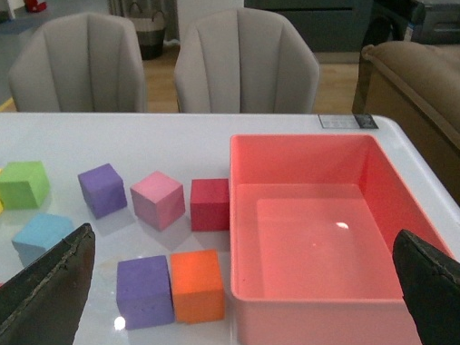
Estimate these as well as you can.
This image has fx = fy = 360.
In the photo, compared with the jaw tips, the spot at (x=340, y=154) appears higher.
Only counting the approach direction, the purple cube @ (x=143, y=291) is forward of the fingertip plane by 20.8 centimetres.
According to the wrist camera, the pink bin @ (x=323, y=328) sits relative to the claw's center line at 28.2 centimetres down.
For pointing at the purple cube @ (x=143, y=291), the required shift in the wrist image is down.
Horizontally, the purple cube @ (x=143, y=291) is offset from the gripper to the left.
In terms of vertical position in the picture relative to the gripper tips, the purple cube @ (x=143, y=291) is further down.
